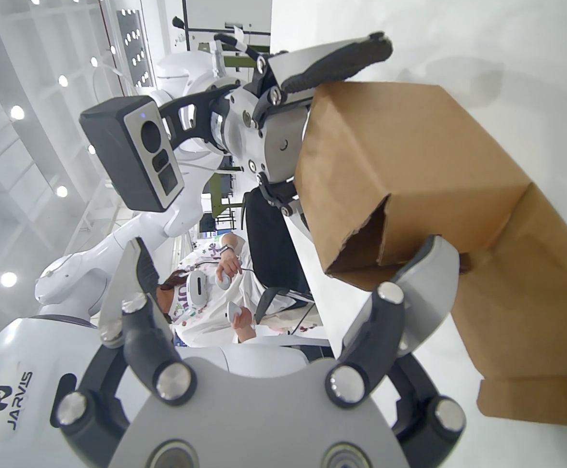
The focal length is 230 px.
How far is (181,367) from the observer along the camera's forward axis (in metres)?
0.058

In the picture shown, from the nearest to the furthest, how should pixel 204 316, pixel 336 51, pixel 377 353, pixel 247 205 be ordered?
pixel 377 353 < pixel 336 51 < pixel 247 205 < pixel 204 316

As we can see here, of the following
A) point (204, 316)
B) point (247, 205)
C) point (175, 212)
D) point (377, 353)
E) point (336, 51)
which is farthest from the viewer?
point (204, 316)

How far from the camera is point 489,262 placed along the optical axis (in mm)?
117

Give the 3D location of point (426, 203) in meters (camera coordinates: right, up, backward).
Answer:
(0.055, 0.012, -0.089)

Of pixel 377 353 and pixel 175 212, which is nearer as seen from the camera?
pixel 377 353

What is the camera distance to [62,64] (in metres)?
3.790

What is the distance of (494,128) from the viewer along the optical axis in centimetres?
10.9

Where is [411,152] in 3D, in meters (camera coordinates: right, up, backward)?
(0.054, 0.034, -0.095)

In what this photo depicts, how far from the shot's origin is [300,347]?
23.70 inches

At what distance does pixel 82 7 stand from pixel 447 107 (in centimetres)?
764.3

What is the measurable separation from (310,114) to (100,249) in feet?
1.768

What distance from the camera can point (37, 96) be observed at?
11.168 ft

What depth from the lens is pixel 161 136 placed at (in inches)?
5.72

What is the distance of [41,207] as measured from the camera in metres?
3.755

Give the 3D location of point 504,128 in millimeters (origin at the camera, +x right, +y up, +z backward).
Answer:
(107, 51, -105)

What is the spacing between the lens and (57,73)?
3710mm

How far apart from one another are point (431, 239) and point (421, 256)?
0.011 m

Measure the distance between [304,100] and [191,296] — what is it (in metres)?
0.897

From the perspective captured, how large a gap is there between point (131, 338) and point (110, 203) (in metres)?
6.769

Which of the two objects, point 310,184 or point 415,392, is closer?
point 415,392

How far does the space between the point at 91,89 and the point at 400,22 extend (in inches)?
278.68

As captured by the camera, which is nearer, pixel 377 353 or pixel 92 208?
pixel 377 353
